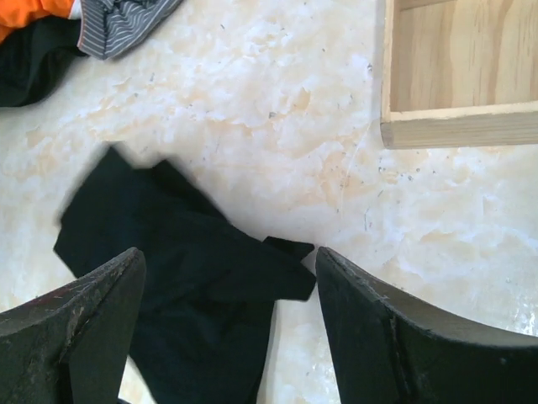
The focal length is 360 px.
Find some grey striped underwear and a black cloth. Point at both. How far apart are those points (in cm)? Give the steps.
Grey striped underwear: pixel (119, 21), depth ≈ 40.2 cm
Black cloth: pixel (218, 275), depth ≈ 28.0 cm
Difference in the image plane ≈ 28.3 cm
Depth difference = 40.2 - 28.0 = 12.2 cm
Distance = sqrt(difference in the image plane^2 + depth difference^2) = sqrt(28.3^2 + 12.2^2) = 30.8 cm
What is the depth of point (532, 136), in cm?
21.4
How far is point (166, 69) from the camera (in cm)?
38.0
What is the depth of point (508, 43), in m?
0.240
